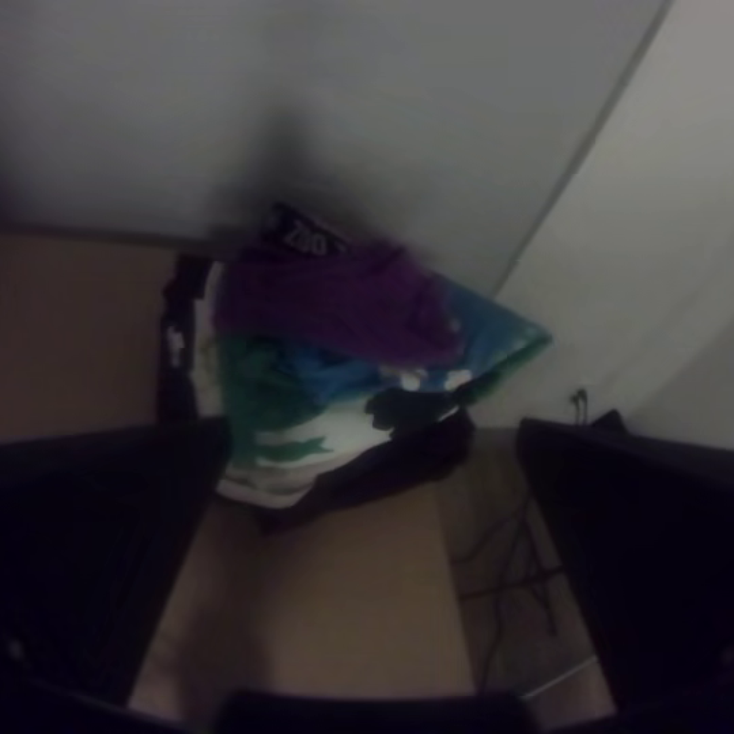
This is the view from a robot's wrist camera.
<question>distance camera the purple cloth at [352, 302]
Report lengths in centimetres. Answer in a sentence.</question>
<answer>The purple cloth at [352, 302] lies at roughly 39.0 centimetres from the camera.</answer>
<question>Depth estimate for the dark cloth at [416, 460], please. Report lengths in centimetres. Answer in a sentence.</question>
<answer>From where the picture was taken, the dark cloth at [416, 460] is about 43.5 centimetres away.</answer>
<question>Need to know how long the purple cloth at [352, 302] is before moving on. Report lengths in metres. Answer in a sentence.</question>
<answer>Taking its longest dimension, the purple cloth at [352, 302] measures about 0.197 metres.</answer>
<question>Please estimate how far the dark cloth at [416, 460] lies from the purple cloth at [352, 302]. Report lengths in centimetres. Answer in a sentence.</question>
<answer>From the dark cloth at [416, 460] to the purple cloth at [352, 302] it is 16.8 centimetres.</answer>
